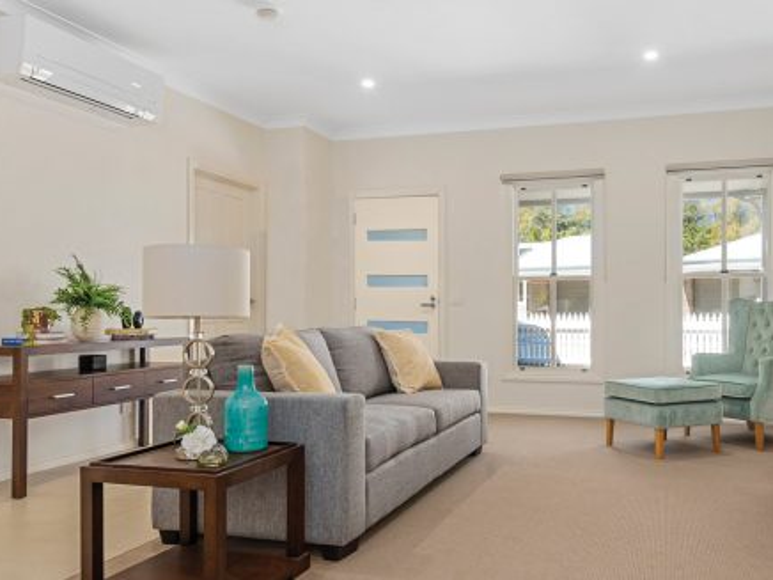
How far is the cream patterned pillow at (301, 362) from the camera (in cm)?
311.3
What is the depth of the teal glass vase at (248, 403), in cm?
251.4
